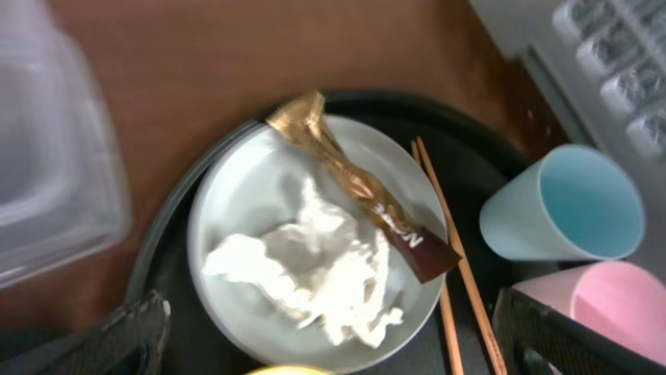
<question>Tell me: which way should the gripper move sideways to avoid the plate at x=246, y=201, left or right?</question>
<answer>right</answer>
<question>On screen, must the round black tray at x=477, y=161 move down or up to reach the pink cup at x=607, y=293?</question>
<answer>down</answer>
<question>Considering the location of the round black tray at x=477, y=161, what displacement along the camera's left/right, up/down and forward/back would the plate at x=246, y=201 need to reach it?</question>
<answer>right 8.0 inches, up 1.4 inches, forward 2.3 inches</answer>
